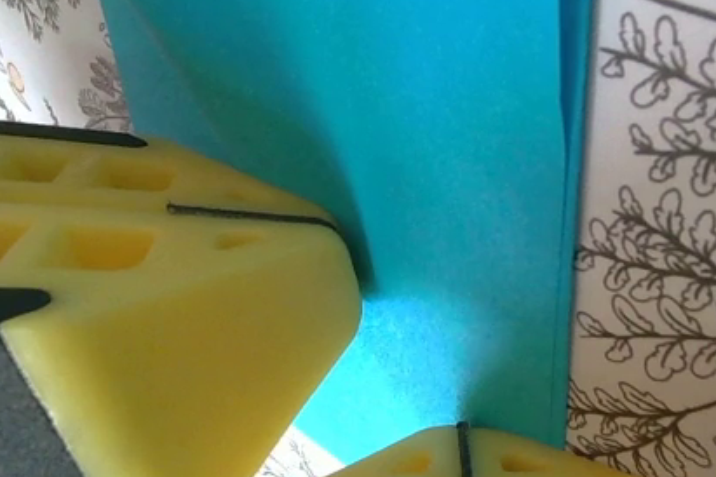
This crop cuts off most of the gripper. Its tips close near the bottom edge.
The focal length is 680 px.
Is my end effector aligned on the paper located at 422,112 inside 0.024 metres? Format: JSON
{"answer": false}
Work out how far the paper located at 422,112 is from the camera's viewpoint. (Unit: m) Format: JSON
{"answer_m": 0.073}
